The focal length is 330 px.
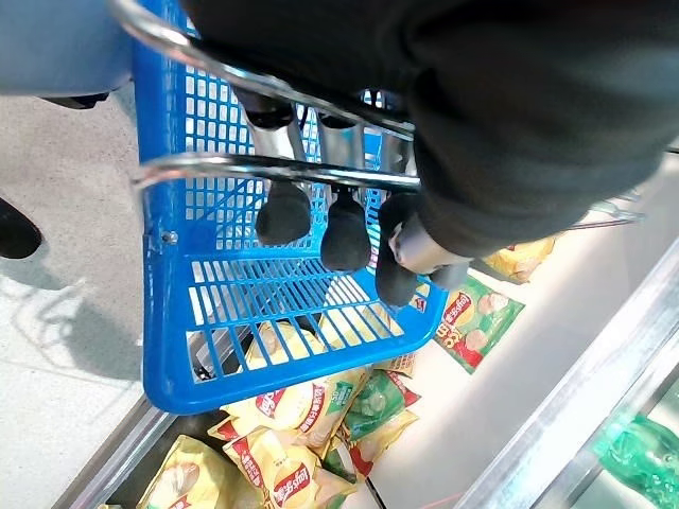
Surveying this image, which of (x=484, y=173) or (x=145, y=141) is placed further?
(x=145, y=141)

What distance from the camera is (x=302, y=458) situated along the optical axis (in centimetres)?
54.8

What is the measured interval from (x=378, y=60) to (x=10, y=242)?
2.196ft

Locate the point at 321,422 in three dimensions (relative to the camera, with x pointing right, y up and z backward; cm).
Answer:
(-4.1, -24.4, -54.3)

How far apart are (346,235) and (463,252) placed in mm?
48

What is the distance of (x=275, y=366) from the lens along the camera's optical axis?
10.70 inches

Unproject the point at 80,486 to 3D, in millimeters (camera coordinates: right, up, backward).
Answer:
(-541, -432, -667)

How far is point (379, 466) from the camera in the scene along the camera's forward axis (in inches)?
23.59

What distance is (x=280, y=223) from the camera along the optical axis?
119mm

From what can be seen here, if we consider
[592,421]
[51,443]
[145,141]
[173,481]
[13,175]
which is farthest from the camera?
[51,443]

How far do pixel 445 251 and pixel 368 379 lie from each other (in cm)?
53.2

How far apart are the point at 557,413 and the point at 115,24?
14.77 inches

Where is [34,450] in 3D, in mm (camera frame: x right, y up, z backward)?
(-628, -356, -659)

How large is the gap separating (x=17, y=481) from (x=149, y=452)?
353 millimetres

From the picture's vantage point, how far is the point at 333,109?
8.8 centimetres

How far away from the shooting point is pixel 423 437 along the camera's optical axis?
1.884ft

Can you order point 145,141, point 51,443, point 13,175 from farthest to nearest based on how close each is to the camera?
point 51,443 → point 13,175 → point 145,141

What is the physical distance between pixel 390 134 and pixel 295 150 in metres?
0.035

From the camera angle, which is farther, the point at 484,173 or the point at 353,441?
the point at 353,441

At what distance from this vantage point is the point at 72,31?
0.512 feet

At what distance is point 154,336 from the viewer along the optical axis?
203mm

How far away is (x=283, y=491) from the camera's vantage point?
52.8 cm
